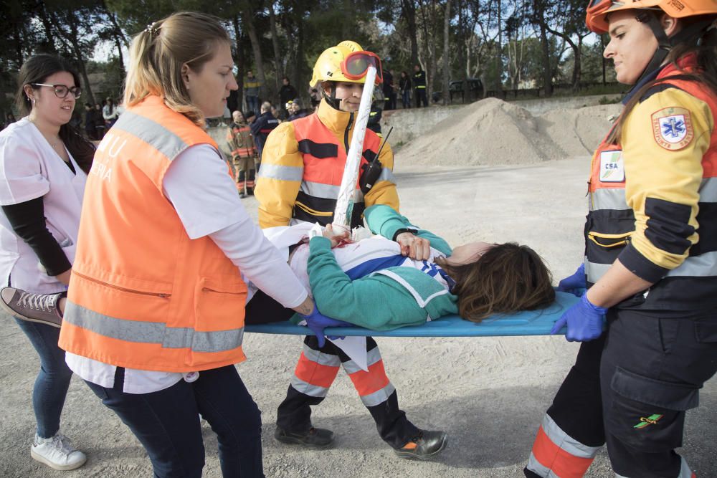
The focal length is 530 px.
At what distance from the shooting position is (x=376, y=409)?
2652mm

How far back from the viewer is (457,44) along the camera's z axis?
118 ft

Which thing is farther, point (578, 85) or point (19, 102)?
point (578, 85)

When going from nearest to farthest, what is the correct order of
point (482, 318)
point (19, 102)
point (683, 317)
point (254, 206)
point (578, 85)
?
point (683, 317) → point (482, 318) → point (19, 102) → point (254, 206) → point (578, 85)

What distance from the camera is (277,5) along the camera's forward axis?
2609 centimetres

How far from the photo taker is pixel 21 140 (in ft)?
7.47

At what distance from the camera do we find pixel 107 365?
1.60 metres

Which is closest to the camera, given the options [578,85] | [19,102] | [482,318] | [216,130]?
[482,318]

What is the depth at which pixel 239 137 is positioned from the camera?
475 inches

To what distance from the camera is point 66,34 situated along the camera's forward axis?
2759 centimetres

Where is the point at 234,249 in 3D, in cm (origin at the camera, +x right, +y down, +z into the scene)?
(-37, 3, 156)

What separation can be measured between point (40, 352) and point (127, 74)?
1.55 m

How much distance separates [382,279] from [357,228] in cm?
106

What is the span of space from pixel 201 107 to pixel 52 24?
104 ft

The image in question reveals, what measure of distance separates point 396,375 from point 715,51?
2524mm

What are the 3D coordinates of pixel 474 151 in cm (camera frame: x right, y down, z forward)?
(343, -259, 1559)

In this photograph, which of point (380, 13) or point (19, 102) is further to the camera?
point (380, 13)

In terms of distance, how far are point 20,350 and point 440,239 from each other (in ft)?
11.1

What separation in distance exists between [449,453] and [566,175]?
32.9 feet

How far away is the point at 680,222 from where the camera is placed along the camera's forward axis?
1483mm

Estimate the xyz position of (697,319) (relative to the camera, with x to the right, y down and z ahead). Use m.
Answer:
(1.05, 0.25, 1.63)

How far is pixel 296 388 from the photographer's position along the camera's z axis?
111 inches

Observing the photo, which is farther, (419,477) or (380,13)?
(380,13)
